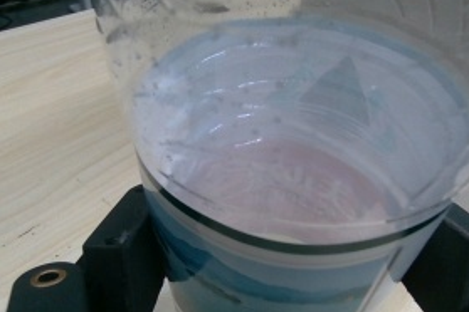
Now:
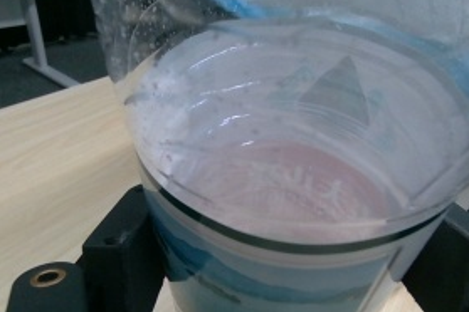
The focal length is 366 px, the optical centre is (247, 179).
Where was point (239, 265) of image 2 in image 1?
on the gripper
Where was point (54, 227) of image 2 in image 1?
[83, 138]
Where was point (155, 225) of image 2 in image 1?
on the gripper
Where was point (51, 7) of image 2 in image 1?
out of view
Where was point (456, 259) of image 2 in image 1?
on the gripper
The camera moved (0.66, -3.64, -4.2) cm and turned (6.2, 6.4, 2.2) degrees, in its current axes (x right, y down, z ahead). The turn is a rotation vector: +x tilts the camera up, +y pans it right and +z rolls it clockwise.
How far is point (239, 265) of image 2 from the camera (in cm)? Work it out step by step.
Same point in image 1: it moves with the camera, so can't triangulate
Estimated depth ≈ 6.3 cm
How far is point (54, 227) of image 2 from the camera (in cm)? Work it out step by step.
Same point in image 1: (83, 138)
Lens distortion: small
Without the rotation = (83, 138) rotated by (-6.2, -6.4, -2.2) degrees = (31, 184)
Parallax in y = 184 - 227 = -43 px
Pixels from centre = 184 - 179 = 5 px
Depth = (focal length · move down - pixels from centre · move ahead) / parallax = (366 · (-3.64) - 5 · (-4.2)) / (-43) = (-1332.24 - (-21)) / (-43) = -1311.24 / (-43) = 30.5 cm
